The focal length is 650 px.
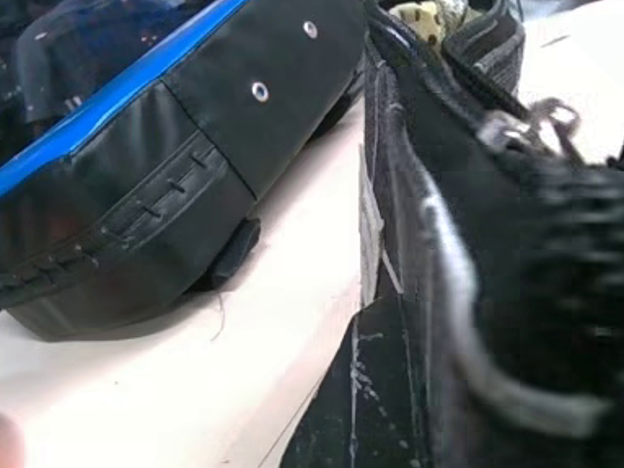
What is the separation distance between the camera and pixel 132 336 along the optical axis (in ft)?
1.42

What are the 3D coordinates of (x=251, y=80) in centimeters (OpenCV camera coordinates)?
(-4.1, -10.6, 46.2)

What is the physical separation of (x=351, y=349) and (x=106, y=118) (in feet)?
1.12

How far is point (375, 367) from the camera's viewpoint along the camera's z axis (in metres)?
0.07

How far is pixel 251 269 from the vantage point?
434 mm

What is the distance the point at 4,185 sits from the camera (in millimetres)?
396

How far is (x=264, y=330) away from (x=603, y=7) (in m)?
0.47

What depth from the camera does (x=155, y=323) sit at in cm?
43.2

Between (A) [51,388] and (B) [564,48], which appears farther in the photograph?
(B) [564,48]

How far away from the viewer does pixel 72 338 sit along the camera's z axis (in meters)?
0.48

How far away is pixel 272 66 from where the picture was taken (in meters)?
0.48

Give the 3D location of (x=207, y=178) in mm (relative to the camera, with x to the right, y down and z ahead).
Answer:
(-64, -34, 414)

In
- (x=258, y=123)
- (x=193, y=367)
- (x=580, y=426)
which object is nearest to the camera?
(x=580, y=426)

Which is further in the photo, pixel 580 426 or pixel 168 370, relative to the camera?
pixel 168 370

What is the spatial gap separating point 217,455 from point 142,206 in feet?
0.54

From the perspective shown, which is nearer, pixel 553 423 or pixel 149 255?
pixel 553 423

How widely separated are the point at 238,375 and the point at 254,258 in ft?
0.43

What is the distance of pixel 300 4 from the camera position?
53.0 cm

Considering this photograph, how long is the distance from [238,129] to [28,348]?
0.24 meters

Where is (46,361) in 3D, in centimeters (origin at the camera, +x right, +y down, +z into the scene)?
(-18.7, 9.1, 46.4)

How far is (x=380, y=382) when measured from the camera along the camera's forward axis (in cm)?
6.3

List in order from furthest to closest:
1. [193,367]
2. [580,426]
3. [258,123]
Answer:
[258,123], [193,367], [580,426]
